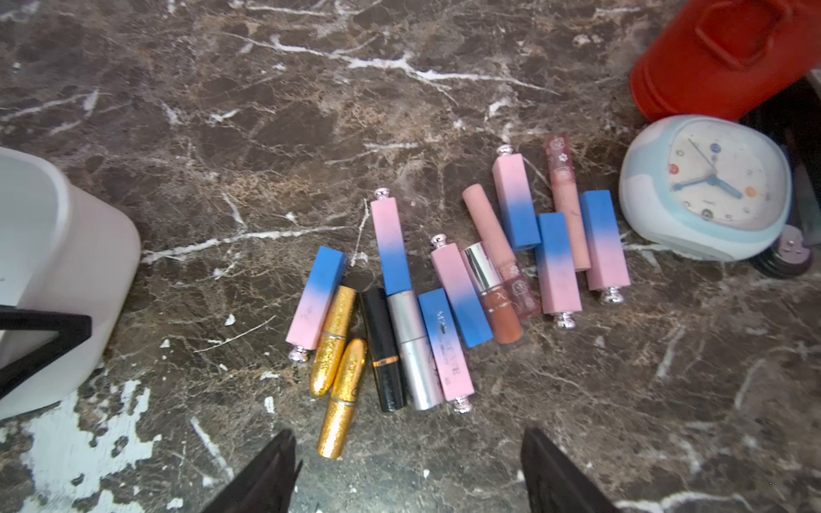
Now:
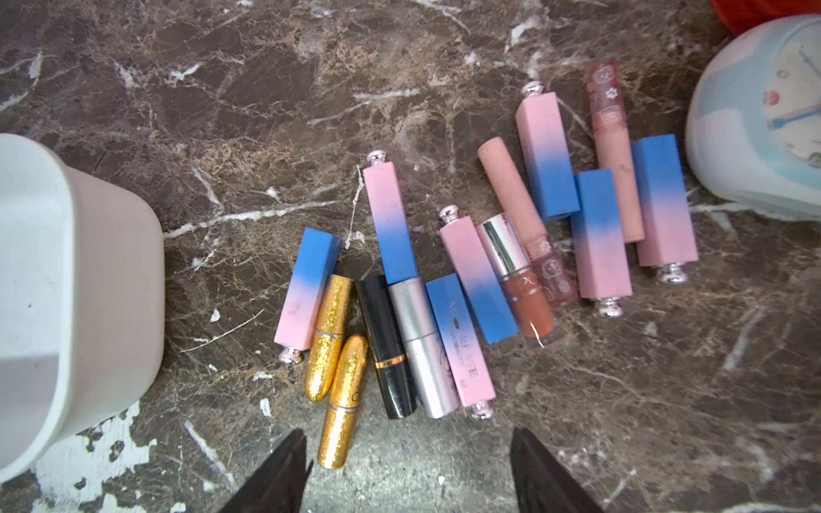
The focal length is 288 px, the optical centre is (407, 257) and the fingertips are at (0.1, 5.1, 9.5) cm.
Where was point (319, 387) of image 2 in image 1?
[323, 383]
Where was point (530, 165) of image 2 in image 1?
[503, 206]
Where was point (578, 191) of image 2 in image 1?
[539, 228]
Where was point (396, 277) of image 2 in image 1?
[394, 289]
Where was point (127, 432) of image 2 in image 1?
[133, 428]
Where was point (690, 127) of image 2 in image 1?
[621, 186]
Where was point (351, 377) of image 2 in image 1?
[352, 374]
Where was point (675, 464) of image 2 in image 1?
[622, 457]
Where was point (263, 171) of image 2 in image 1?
[284, 198]
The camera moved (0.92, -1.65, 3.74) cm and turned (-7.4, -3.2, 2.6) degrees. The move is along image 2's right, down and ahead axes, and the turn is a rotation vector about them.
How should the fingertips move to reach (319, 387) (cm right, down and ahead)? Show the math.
Same point in image 1: (323, 383)
Lens distortion: small
With the camera's turn undone = (323, 383) rotated by (7.4, 3.2, -2.6) degrees = (348, 343)
Disparity in y = 343 - 387 = -44 px
Pixels from centre = 343 - 257 = 86 px
Depth = (focal length * move down - pixels from centre * move ahead) / disparity = (288 * (-1.65) - 86 * 3.74) / (-44) = (-475.2 - 321.64) / (-44) = -796.84 / (-44) = 18.1 cm
Right of the camera ≈ -5.5 cm
Down from the camera ≈ 7.7 cm
From the fingertips = (right, down, depth) - fingertips = (-5.5, 7.7, 18.1) - (0.1, 5.1, 9.5) = (-5.6, 2.6, 8.6) cm
Between the fingers? no
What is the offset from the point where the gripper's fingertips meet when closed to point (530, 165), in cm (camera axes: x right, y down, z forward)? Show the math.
Same point in image 1: (503, 206)
Lens distortion: small
With the camera's turn undone = (503, 206) rotated by (7.4, 3.2, -2.6) degrees = (521, 160)
Disparity in x = 521 - 530 = -9 px, too small to triangulate
Estimated depth ≈ 18.0 cm
Right of the camera ≈ 7.7 cm
Down from the camera ≈ -5.4 cm
From the fingertips = (right, down, depth) - fingertips = (7.7, -5.4, 18.0) - (0.1, 5.1, 9.5) = (7.6, -10.5, 8.5) cm
Between the fingers? no
